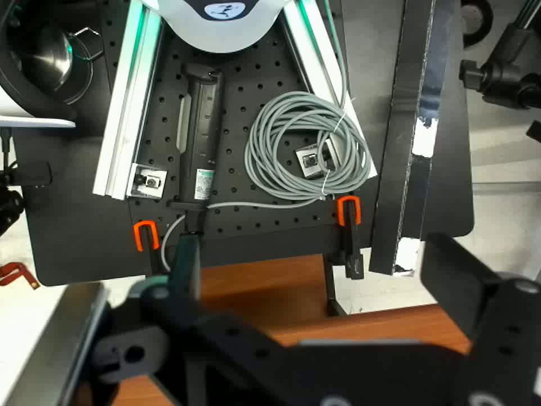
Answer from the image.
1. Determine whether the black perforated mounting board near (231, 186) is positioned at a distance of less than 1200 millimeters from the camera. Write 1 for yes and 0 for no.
1
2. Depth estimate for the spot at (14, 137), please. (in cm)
Estimated at 53.7 centimeters.
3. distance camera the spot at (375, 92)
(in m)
It's roughly 0.560 meters from the lens.
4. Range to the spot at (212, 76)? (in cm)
About 50.1 centimeters.
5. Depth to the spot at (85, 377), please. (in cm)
I'd say 8.4 centimeters.
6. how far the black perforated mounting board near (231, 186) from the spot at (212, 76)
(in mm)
Looks like 142 millimeters.
